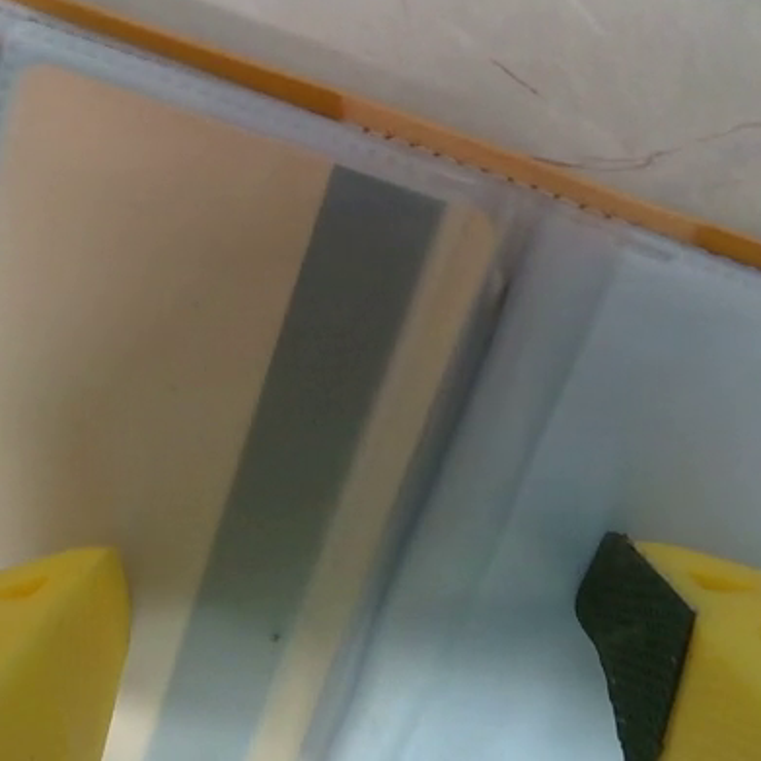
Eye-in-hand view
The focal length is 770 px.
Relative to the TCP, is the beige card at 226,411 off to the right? no
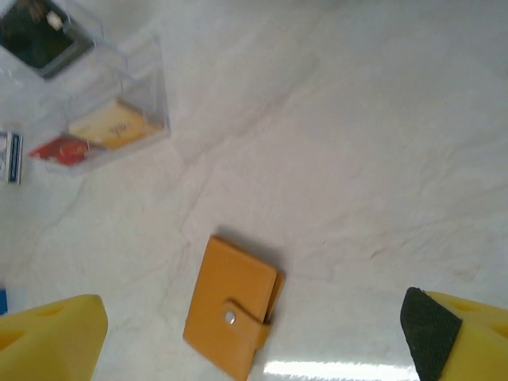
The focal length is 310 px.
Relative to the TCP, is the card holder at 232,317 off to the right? no
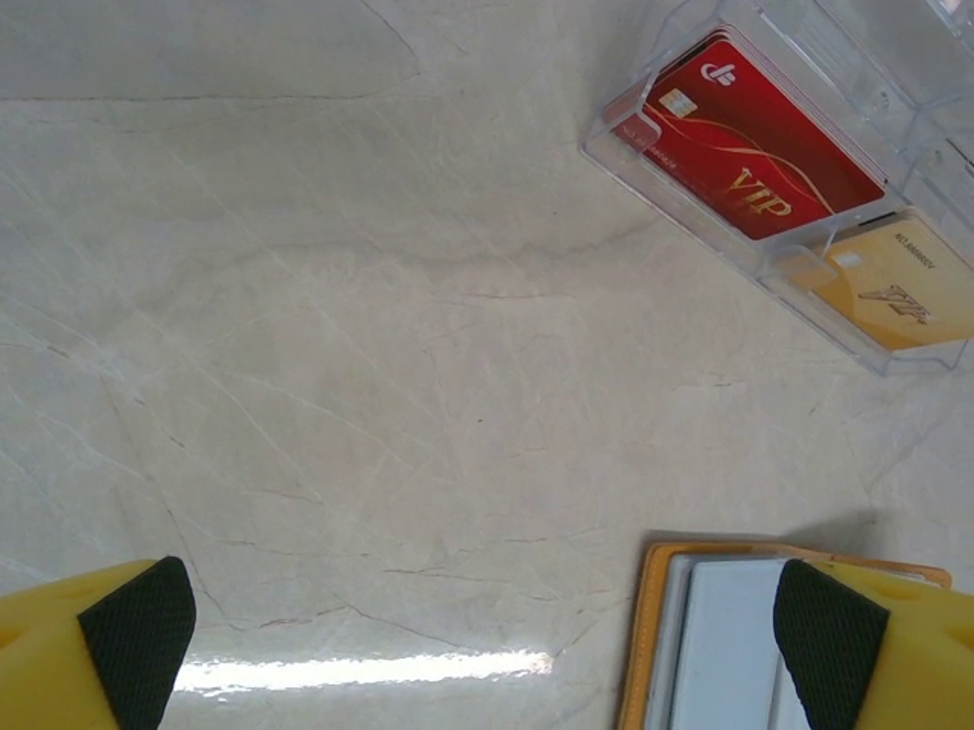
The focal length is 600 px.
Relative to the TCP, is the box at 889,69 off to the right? yes
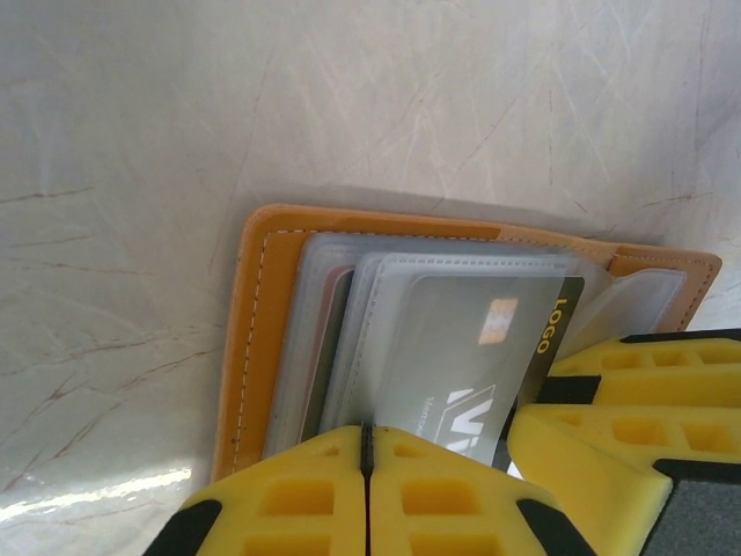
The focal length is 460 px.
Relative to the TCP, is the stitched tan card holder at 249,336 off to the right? no
